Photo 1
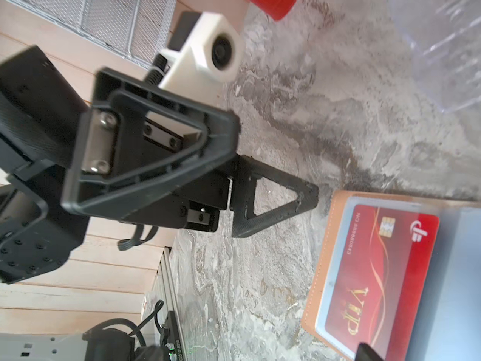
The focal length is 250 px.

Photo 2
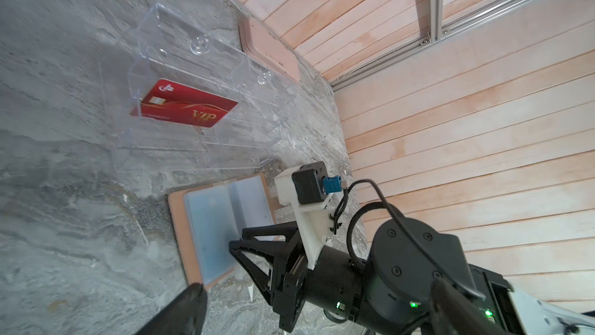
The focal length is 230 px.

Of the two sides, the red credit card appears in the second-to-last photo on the right.
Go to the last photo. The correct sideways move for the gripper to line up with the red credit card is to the left.
